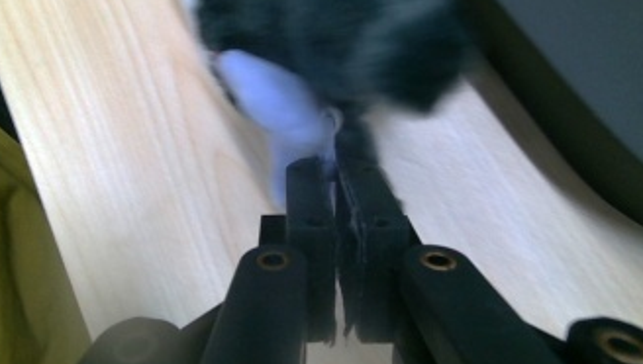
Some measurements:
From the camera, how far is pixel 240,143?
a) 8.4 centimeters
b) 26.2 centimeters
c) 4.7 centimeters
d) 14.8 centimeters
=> d
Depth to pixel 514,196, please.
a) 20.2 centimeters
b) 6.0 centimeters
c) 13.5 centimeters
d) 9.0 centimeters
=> c
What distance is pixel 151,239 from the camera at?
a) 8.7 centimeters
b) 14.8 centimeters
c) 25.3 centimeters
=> b
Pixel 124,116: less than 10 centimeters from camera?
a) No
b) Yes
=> a
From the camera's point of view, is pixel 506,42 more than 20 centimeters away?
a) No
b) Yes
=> a
